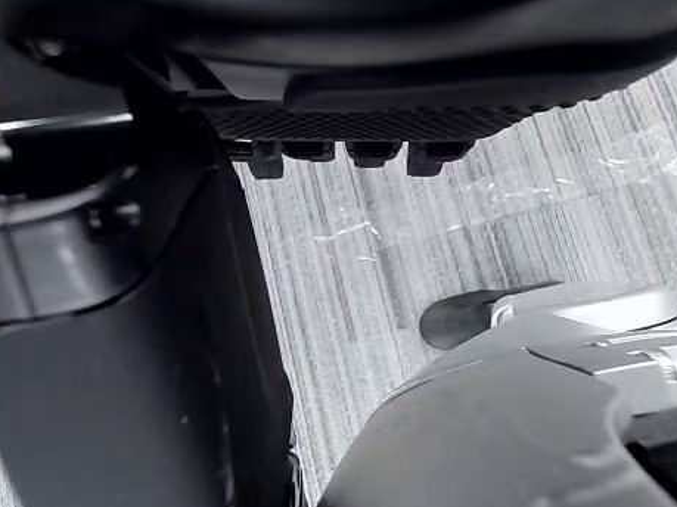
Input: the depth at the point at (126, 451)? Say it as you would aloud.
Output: Six centimetres.
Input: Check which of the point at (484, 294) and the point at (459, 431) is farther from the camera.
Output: The point at (484, 294).
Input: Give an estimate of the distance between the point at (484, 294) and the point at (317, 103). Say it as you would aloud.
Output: Fifty-two centimetres.
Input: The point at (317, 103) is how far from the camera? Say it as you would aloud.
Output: Six centimetres.
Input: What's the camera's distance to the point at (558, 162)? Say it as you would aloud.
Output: Fifty-seven centimetres.
